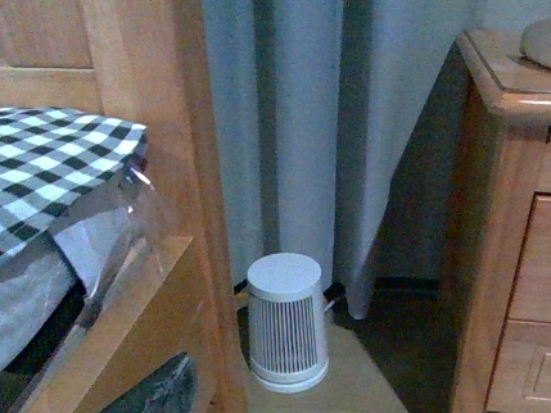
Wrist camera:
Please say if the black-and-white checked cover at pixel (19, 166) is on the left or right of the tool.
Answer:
Left.
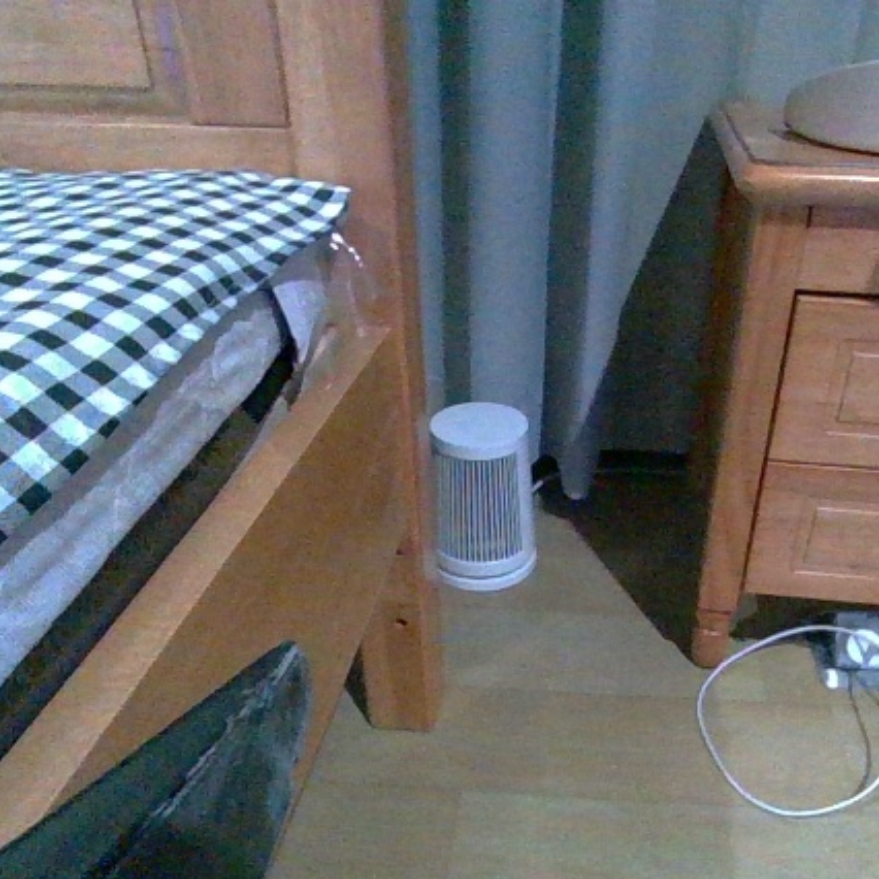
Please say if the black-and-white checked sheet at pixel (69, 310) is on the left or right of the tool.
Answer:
Left.
